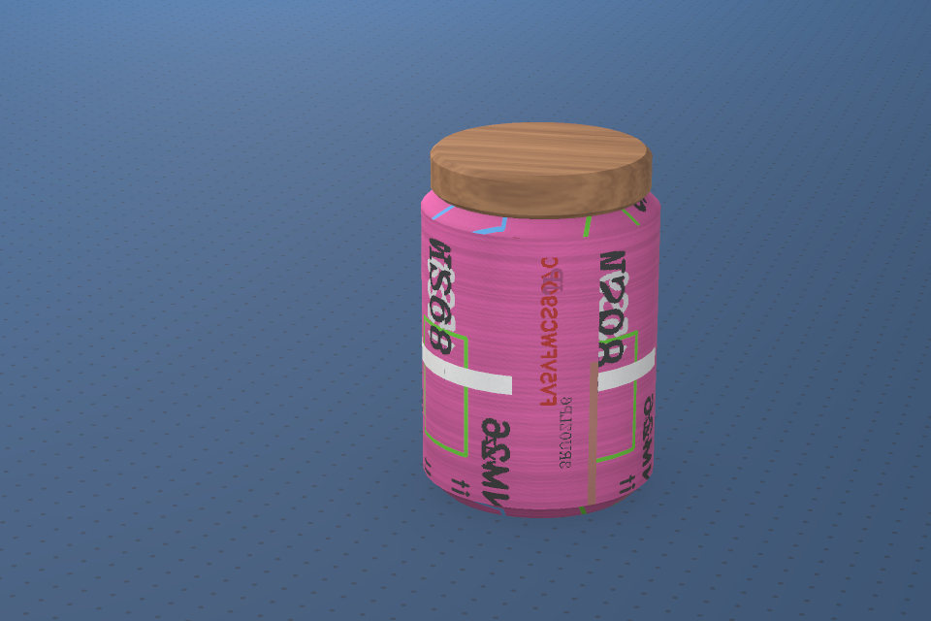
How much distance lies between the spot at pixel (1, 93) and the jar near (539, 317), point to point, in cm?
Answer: The 3D distance between the spot at pixel (1, 93) and the jar near (539, 317) comes to 71.3 cm.
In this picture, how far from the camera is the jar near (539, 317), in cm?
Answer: The camera sees the jar near (539, 317) at a depth of 75.1 cm.
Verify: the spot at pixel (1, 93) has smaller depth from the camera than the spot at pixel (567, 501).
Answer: No
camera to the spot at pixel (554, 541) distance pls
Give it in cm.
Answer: Along the camera's viewing axis, the spot at pixel (554, 541) is 76.2 cm out.
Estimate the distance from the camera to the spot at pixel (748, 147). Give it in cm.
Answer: The spot at pixel (748, 147) sits 125.8 cm from the camera.
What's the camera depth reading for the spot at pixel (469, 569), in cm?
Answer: Seen from the camera, the spot at pixel (469, 569) lies at a depth of 74.2 cm.
